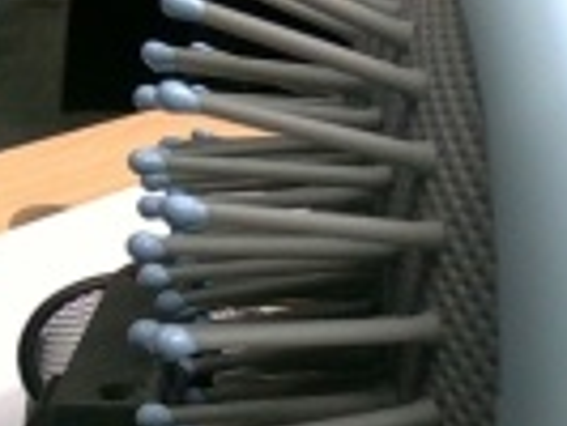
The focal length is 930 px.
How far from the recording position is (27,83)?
2119 mm

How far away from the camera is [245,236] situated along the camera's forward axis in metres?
0.082

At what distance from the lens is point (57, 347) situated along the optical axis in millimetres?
292

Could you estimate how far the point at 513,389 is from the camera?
65 millimetres

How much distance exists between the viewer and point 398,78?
0.276 feet

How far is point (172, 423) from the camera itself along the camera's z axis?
0.078 metres

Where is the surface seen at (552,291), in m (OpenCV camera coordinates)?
(0.019, 0.005, 0.063)

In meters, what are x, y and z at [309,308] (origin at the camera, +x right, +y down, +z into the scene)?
(0.002, 0.009, 0.085)

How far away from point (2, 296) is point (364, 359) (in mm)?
397

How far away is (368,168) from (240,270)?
0.049ft

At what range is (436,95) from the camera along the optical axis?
81mm

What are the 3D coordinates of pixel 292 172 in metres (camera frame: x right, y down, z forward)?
(0.001, -0.004, 0.086)

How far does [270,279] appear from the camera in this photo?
85 mm

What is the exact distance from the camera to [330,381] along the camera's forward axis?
3.24 inches

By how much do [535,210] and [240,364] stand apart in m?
0.031
